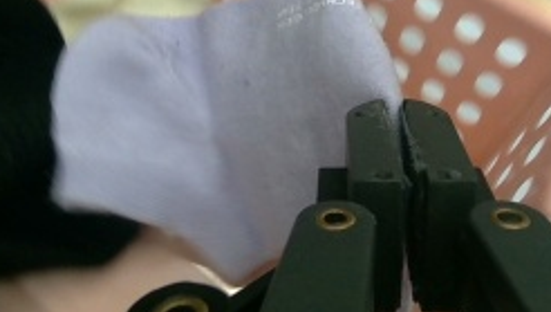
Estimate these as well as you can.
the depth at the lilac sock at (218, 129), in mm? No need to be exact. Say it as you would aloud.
One hundred fifty-four millimetres
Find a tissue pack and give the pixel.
Not in the image
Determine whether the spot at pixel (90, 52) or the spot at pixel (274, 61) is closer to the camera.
The spot at pixel (274, 61)
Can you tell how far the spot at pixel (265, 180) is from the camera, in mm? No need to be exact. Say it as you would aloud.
One hundred forty-one millimetres
